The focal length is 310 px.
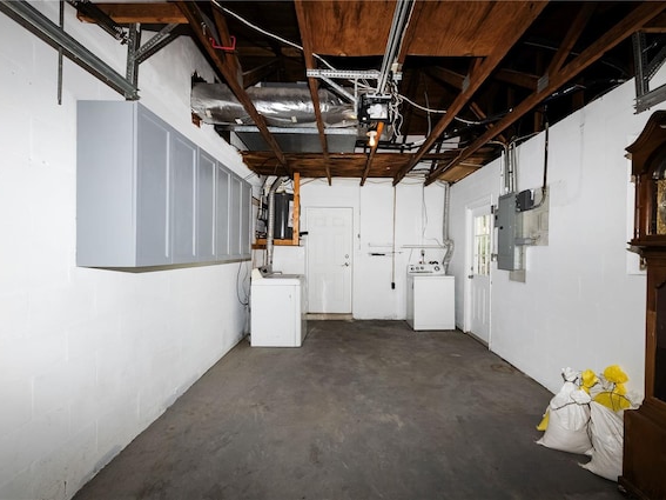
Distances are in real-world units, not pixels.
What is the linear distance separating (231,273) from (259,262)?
1112 mm

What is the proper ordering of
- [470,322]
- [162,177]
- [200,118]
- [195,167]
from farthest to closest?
[470,322] → [200,118] → [195,167] → [162,177]

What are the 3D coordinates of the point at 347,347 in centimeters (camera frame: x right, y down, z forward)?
(19, 124, 392)

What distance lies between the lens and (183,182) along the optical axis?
211cm

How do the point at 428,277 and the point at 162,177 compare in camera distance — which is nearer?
the point at 162,177

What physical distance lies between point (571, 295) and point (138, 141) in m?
3.19

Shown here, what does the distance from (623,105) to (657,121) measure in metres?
0.78

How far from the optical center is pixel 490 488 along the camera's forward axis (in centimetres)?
161

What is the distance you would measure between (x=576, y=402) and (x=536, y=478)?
51 centimetres

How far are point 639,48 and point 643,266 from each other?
51.4 inches

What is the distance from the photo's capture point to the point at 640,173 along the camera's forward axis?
1539 mm

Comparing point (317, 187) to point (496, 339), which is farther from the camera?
point (317, 187)

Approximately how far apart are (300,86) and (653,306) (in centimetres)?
267

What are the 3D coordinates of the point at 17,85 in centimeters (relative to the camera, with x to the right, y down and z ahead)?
(-127, -67, 128)

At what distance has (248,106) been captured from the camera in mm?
2366

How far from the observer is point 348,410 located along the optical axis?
242cm

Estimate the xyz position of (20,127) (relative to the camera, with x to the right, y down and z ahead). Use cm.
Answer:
(-127, -50, 129)

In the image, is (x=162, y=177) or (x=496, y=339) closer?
(x=162, y=177)

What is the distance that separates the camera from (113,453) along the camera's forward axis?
1.87 meters

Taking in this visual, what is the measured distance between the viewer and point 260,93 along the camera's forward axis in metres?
2.50

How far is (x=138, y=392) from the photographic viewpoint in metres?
2.08

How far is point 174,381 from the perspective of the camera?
2.55m

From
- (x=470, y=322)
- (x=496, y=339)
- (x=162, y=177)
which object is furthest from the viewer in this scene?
(x=470, y=322)
